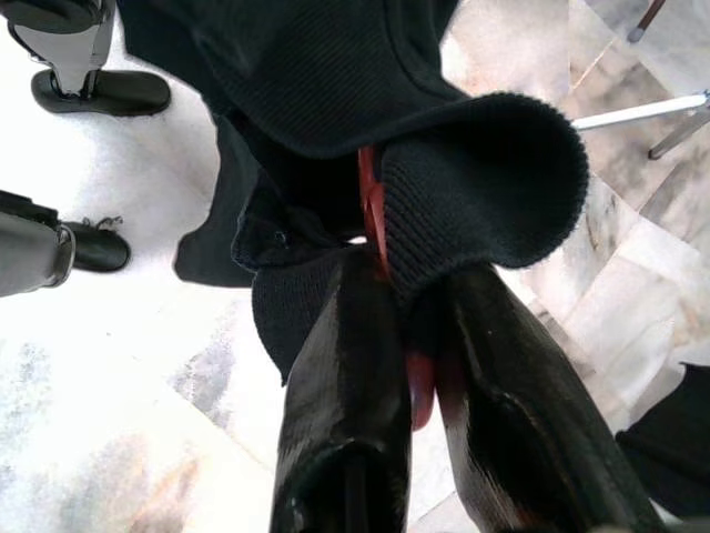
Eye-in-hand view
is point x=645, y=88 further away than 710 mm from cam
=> yes
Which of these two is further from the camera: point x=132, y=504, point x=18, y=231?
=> point x=132, y=504
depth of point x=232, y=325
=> 749 mm
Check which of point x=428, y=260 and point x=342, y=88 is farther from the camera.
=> point x=342, y=88
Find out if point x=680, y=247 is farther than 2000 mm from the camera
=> no
